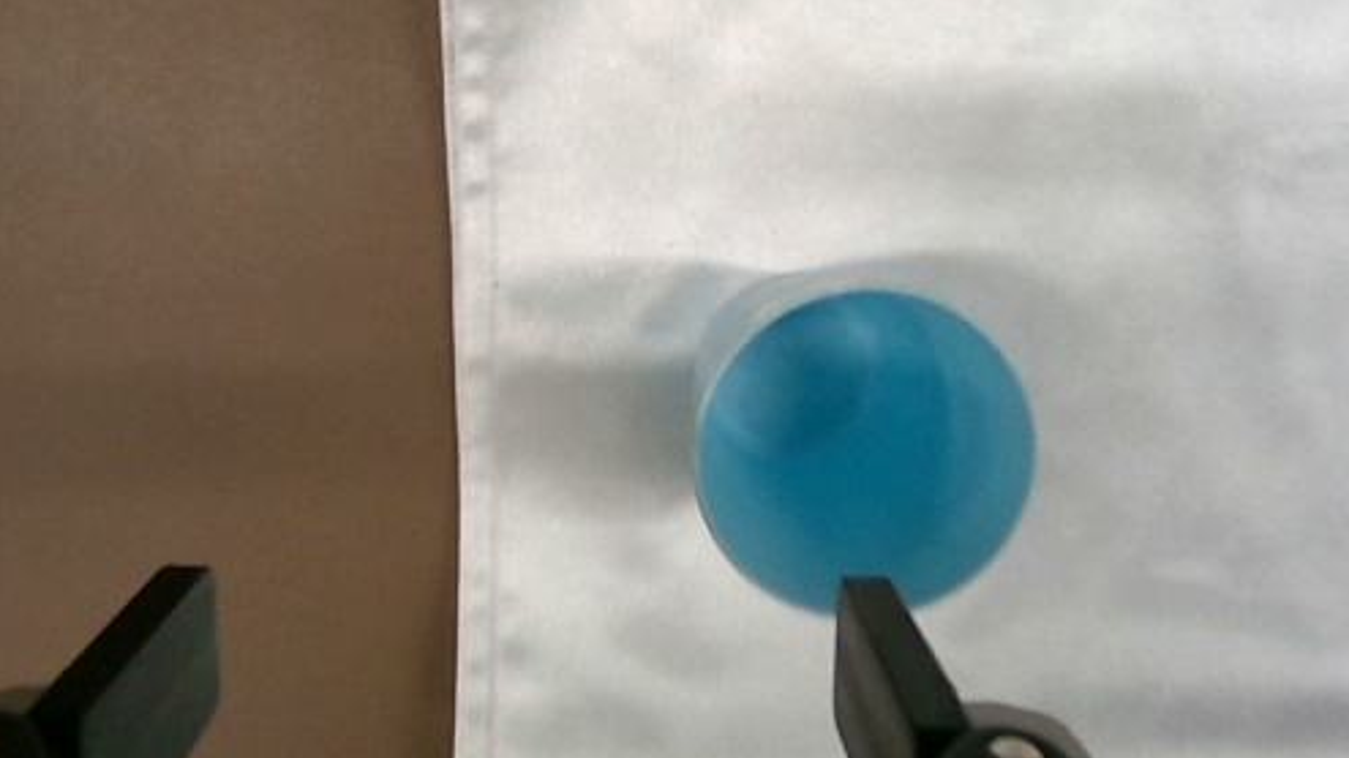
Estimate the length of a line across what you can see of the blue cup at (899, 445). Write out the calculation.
Real span ~ 9.1 cm
Opposite edges: (696, 445), (1031, 445)
Span in pixels = 1031 - 696 = 335 px
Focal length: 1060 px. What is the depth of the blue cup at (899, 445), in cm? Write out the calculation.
Distance = focal length * real span / span in pixels = 1060 * 9.1 / 335 = 28.8 cm
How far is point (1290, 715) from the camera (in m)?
0.320
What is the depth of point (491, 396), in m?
0.313
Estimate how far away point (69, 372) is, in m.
0.312
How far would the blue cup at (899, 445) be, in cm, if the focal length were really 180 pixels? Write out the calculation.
Distance = focal length * real span / span in pixels = 180 * 9.1 / 335 = 4.9 cm
